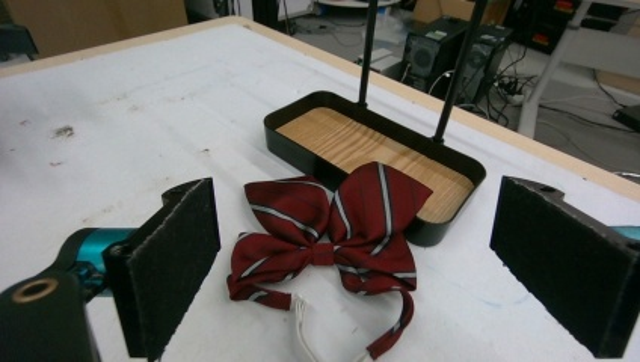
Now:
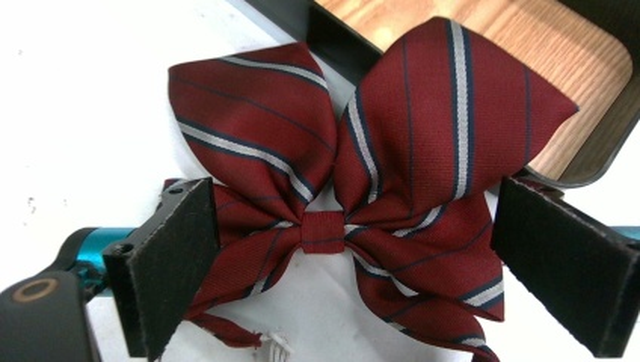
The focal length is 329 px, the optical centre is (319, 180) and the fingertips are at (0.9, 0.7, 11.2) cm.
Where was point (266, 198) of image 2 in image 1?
[294, 236]
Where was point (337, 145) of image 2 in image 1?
[330, 214]
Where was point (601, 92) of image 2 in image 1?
[460, 197]
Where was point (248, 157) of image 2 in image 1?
[285, 220]
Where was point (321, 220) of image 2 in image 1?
[322, 246]
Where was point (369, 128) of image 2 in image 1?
[344, 205]
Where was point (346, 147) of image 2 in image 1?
[334, 214]
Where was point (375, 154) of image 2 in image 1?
[348, 217]
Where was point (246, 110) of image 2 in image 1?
[285, 199]
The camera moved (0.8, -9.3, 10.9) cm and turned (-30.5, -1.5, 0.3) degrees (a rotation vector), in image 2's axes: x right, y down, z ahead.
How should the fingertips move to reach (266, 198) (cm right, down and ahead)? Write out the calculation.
Match in image 1: (294, 236)
Lens distortion: small
With the camera's turn undone = (294, 236) rotated by (30.5, 1.5, -0.3) degrees = (302, 55)
Disparity in y = 55 - 198 = -143 px
Pixels from centre = 55 - 180 = -125 px
Depth = (focal length × move down - pixels from centre × move ahead) / disparity = (329 × (-9.3) - (-125) × 10.9) / (-143) = (-3059.7 - (-1362.5)) / (-143) = -1697.2 / (-143) = 11.9 cm
Right of the camera = (x - centre x) × depth / focal length = (266 - 319) × 11.9 / 329 = -1.9 cm
Down from the camera = (y - centre y) × depth / focal length = (198 - 180) × 11.9 / 329 = 0.7 cm
From the fingertips = (right, down, depth) - fingertips = (-1.9, 0.7, 11.9) - (0.9, 0.7, 11.2) = (-2.8, 0.0, 0.7) cm
Is that point where the fingertips would close? maybe
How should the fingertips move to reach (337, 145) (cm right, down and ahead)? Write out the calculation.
Match in image 1: (330, 214)
Lens distortion: small
With the camera's turn undone = (330, 214) rotated by (30.5, 1.5, -0.3) degrees = (340, 29)
Disparity in y = 29 - 145 = -116 px
Pixels from centre = 29 - 180 = -151 px
Depth = (focal length × move down - pixels from centre × move ahead) / disparity = (329 × (-9.3) - (-151) × 10.9) / (-116) = (-3059.7 - (-1645.9)) / (-116) = -1413.8 / (-116) = 12.2 cm
Right of the camera = (x - centre x) × depth / focal length = (337 - 319) × 12.2 / 329 = 0.7 cm
Down from the camera = (y - centre y) × depth / focal length = (145 - 180) × 12.2 / 329 = -1.3 cm
From the fingertips = (right, down, depth) - fingertips = (0.7, -1.3, 12.2) - (0.9, 0.7, 11.2) = (-0.2, -2.0, 1.0) cm
Is that point where the fingertips would close? no
